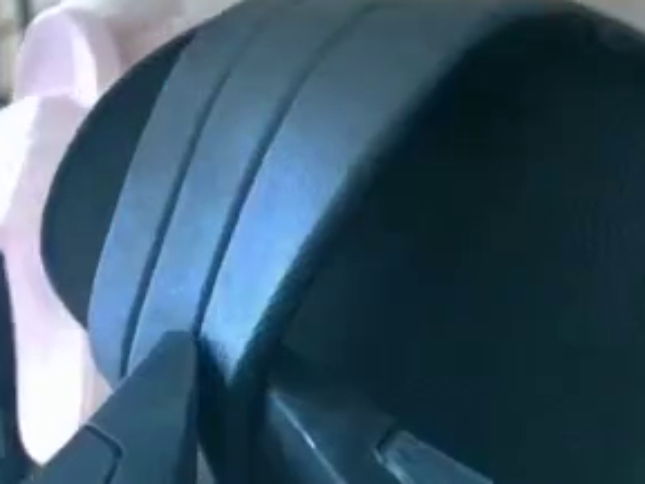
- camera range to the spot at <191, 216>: 11.1 centimetres.
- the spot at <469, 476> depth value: 7.1 centimetres.
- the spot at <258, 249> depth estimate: 9.8 centimetres.
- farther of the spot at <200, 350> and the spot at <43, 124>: The spot at <43, 124>.
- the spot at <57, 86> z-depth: 37.5 centimetres.
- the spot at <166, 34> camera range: 36.1 centimetres.
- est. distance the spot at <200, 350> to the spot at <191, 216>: 2.2 centimetres.
